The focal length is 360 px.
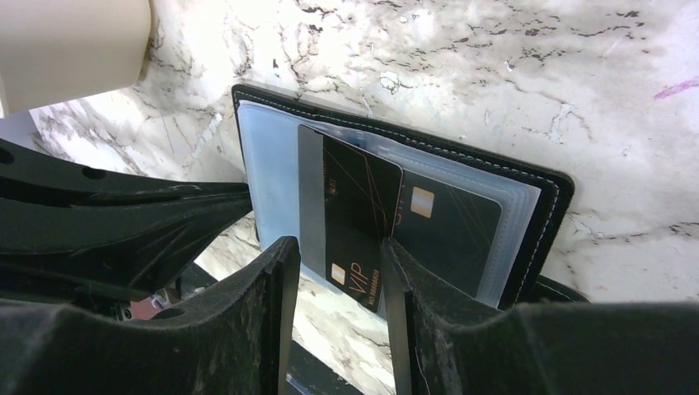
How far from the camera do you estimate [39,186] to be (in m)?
0.14

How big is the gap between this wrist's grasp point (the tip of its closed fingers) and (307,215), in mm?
37

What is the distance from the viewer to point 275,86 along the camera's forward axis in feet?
0.56

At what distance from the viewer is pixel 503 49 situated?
104mm

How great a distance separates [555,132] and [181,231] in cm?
17.7

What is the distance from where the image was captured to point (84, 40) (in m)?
0.19

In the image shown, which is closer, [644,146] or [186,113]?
[644,146]

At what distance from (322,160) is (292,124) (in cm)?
2.2

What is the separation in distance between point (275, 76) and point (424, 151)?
8.4 centimetres

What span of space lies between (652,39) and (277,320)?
0.398 feet

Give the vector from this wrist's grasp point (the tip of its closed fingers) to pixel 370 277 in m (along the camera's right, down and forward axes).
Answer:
(0.014, 0.018, 0.021)

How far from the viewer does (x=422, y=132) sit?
0.435ft

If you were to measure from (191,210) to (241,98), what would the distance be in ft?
0.20

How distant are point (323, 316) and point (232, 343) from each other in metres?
0.17

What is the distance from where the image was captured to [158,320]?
65mm

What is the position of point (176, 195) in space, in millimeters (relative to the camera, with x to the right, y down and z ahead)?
(-90, -2, 183)

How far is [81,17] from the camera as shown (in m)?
0.18

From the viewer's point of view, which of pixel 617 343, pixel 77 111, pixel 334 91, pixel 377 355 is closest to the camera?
pixel 617 343

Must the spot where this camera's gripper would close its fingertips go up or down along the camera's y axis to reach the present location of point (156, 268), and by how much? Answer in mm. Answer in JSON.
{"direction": "down", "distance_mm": 19}

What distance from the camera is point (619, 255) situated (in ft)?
0.36

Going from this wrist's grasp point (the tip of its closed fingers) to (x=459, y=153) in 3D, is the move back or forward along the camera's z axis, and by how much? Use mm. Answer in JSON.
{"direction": "back", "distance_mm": 28}

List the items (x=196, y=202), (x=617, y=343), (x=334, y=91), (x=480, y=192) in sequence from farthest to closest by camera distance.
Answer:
(x=196, y=202) → (x=334, y=91) → (x=480, y=192) → (x=617, y=343)

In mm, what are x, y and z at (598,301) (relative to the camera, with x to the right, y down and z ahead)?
(83, 34, 119)

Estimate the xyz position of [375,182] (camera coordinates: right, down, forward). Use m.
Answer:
(0.010, -0.007, 0.144)

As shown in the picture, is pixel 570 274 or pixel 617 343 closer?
pixel 617 343

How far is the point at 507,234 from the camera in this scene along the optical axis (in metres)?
0.12
